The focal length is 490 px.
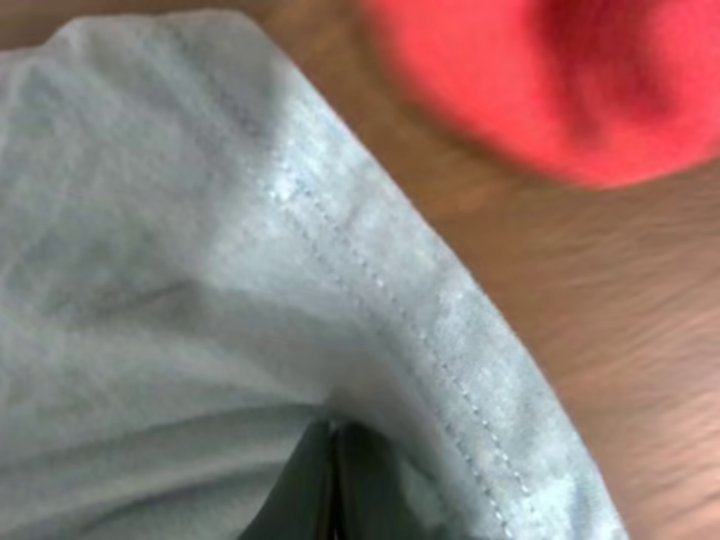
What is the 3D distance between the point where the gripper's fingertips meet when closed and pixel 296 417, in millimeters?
10

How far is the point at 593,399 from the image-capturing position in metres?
0.091

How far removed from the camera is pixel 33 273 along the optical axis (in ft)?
0.362

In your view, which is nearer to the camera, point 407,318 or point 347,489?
point 347,489

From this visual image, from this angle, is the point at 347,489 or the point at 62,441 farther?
the point at 62,441

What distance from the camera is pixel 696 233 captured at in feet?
0.289

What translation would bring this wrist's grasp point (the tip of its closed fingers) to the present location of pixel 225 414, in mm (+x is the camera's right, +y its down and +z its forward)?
(-23, -4, 7)

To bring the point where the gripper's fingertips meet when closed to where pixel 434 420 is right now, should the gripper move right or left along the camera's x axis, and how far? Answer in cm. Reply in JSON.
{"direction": "right", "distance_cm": 1.9}

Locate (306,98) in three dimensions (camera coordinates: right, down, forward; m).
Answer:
(-0.011, -0.035, 0.100)

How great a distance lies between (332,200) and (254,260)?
0.066ft

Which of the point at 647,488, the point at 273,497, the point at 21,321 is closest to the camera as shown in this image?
the point at 273,497

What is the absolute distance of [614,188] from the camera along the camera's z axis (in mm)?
90

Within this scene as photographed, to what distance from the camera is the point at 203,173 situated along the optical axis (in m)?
0.102

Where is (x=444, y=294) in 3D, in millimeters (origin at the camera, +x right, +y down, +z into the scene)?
(16, 5, 94)

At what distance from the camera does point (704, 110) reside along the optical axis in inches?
3.05

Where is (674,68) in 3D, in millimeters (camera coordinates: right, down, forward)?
(47, -31, 75)

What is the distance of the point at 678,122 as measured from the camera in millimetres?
79

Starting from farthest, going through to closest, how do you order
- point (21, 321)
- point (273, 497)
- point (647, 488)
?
1. point (21, 321)
2. point (647, 488)
3. point (273, 497)

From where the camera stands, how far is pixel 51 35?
114 mm

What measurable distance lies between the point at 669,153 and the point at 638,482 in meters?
0.058

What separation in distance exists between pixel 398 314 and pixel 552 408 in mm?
33

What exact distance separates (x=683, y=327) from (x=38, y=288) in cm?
13.4

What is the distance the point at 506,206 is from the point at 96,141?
3.54 inches

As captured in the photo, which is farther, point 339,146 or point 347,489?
point 339,146

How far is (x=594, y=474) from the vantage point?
0.089m

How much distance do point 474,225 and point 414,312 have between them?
0.020 m

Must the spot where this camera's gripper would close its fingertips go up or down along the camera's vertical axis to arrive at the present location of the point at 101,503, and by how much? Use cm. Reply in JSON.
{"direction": "down", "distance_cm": 1.9}
